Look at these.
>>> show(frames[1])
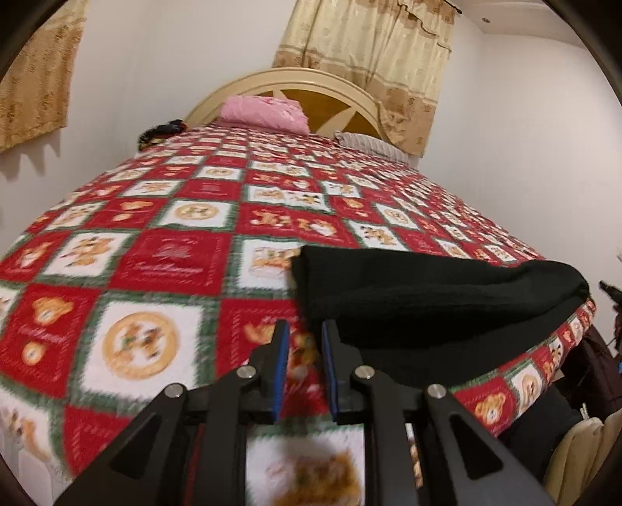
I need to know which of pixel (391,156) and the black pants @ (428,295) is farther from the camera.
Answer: pixel (391,156)
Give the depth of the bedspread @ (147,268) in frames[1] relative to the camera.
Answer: 16.7 centimeters
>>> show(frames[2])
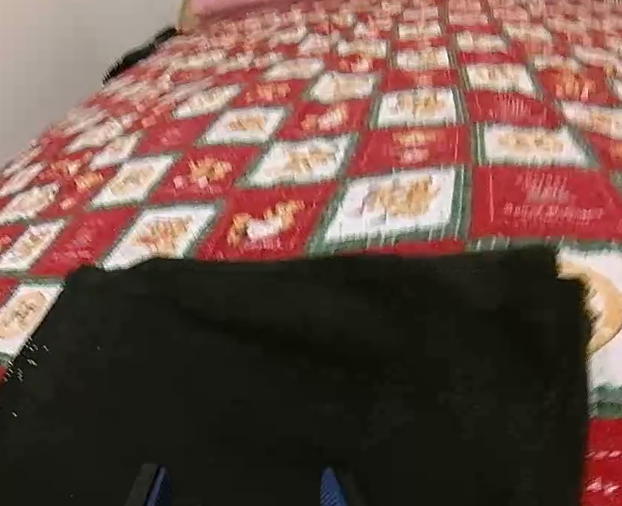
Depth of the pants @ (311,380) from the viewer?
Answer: 16.5 centimeters
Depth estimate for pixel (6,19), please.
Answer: 146.9 centimeters
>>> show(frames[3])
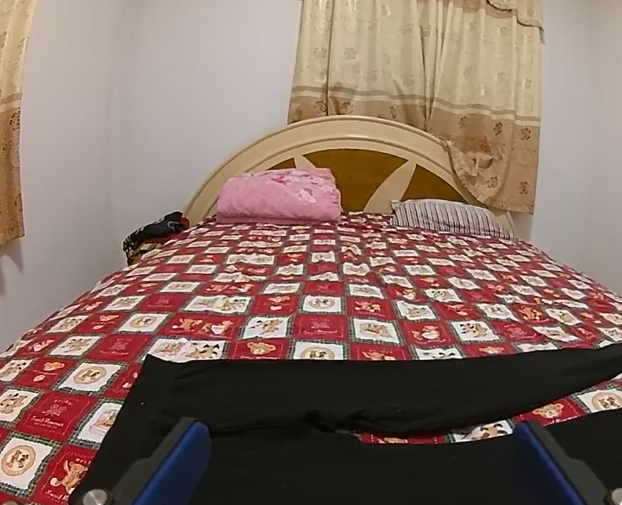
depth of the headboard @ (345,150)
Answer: 192.6 centimeters
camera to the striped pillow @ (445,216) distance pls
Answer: 164.8 centimeters
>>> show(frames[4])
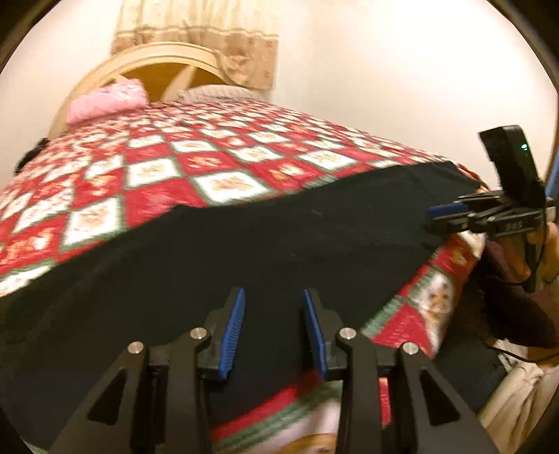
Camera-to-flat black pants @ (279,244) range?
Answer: 17.4 centimeters
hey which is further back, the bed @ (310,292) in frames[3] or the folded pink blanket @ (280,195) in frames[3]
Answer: the folded pink blanket
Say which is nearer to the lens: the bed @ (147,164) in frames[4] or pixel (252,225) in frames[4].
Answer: pixel (252,225) in frames[4]
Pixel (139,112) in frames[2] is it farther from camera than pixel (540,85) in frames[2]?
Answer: yes
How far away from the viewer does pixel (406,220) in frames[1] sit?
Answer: 42.6 centimeters
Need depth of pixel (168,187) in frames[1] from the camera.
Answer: 31.4 centimeters
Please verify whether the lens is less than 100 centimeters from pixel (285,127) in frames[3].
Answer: no
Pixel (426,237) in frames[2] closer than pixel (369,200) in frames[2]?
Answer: yes
